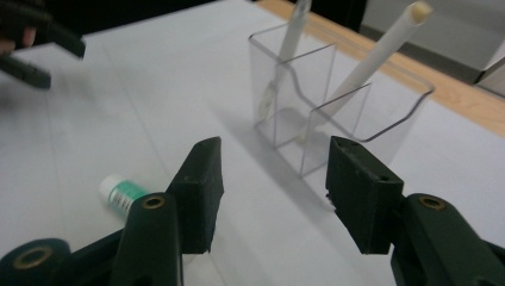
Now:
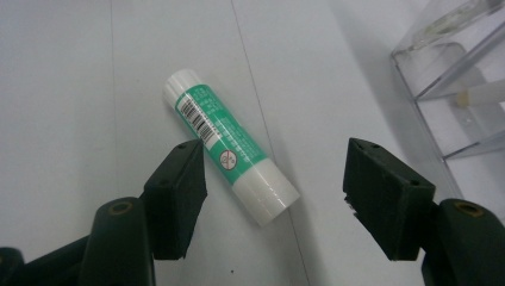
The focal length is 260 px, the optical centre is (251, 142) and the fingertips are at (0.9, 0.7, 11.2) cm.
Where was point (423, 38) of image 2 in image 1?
[261, 112]
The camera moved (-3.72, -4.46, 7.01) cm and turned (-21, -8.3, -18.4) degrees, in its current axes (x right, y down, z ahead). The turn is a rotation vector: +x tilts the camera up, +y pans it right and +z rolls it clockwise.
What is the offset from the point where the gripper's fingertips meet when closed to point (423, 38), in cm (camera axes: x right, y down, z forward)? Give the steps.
In image 1: (261, 112)
Lens distortion: small
With the camera's turn undone = (261, 112) rotated by (21, 8.3, 18.4) degrees = (329, 18)
Shift in x = 329 - 423 = -94 px
Pixels from centre = 329 - 251 = 78 px
Depth = (focal length · move right - pixels from centre · move ahead) / shift = (260 · (-3.72) - 78 · 7.01) / (-94) = (-967.2 - 546.78) / (-94) = -1513.98 / (-94) = 16.1 cm
Right of the camera = (x - centre x) · depth / focal length = (423 - 251) · 16.1 / 260 = 10.7 cm
Down from the camera = (y - centre y) · depth / focal length = (38 - 142) · 16.1 / 260 = -6.4 cm
Offset = (right, down, depth) - fingertips = (10.7, -6.4, 16.1) - (0.9, 0.7, 11.2) = (9.8, -7.1, 4.9) cm
If I closed now, would that point be between the fingertips? no
